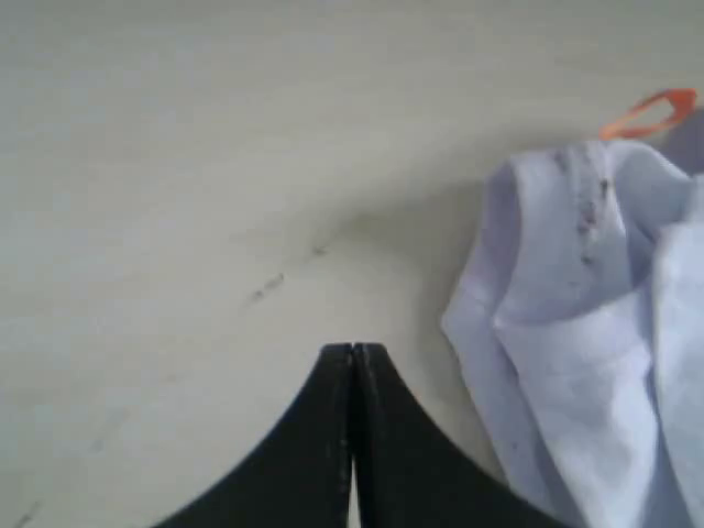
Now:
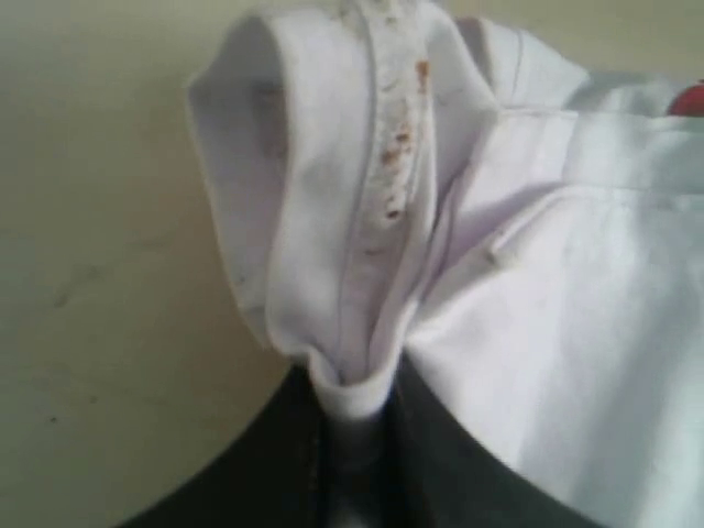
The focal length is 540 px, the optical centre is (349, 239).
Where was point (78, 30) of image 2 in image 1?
[102, 217]
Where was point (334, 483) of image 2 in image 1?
moved
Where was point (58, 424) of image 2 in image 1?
out of view
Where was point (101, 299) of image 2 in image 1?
[142, 439]
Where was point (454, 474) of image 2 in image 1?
on the gripper
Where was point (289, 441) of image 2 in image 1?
on the gripper
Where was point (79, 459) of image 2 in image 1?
out of view
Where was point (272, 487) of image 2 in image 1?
on the gripper
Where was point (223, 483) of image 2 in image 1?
on the gripper
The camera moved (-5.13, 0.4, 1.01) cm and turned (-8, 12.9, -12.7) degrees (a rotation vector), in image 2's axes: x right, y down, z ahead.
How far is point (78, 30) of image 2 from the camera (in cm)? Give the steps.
Same point in image 1: (102, 217)
Lens distortion: small
With the camera's turn undone = (102, 217) rotated by (8, -12.9, 12.7) degrees = (-50, 53)
Parallax in x = -50 - 78 = -128 px
Pixels from centre = -50 - 349 = -399 px
Depth = (focal length * move right - pixels from centre * move ahead) / parallax = (540 * (-5.13) - (-399) * 1.01) / (-128) = (-2770.2 - (-402.99)) / (-128) = -2367.21 / (-128) = 18.5 cm
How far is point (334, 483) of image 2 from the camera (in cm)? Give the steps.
Same point in image 1: it moved, so can't triangulate
Depth ~ 9.7 cm
